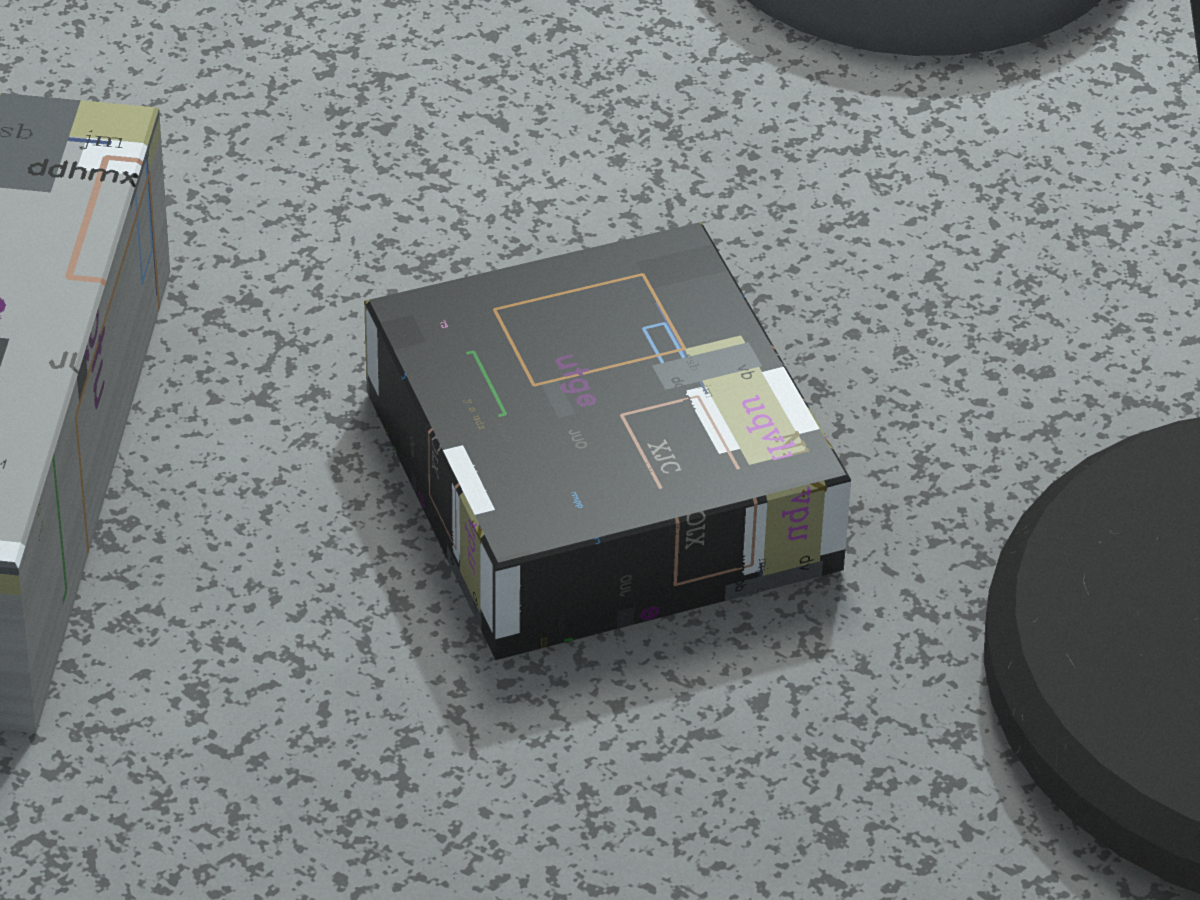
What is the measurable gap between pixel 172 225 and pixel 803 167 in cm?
13.6

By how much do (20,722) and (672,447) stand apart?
13.5 cm

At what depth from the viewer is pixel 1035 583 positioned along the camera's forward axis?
82.7 centimetres

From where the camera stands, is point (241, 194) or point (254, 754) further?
point (241, 194)

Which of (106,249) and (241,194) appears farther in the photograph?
(241,194)

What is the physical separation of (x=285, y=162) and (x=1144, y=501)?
0.689 ft

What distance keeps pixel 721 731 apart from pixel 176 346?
0.15 m

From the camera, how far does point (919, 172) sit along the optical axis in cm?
94.0

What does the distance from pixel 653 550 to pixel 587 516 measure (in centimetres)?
1.4

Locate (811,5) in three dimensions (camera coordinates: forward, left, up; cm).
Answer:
(96.7, -4.7, 9.9)

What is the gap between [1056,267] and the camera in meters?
0.92

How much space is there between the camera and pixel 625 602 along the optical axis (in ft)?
2.74

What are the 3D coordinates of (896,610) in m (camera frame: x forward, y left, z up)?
(0.846, -0.058, -0.031)

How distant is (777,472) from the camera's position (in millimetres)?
835

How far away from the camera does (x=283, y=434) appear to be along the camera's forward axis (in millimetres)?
878

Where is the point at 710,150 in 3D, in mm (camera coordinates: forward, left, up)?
(944, -24, 65)

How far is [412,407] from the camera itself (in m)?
0.85

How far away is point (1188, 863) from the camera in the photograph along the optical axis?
0.79 m

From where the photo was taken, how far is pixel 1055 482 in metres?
0.85

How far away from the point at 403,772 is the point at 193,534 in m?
0.07

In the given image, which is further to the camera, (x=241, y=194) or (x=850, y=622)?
(x=241, y=194)
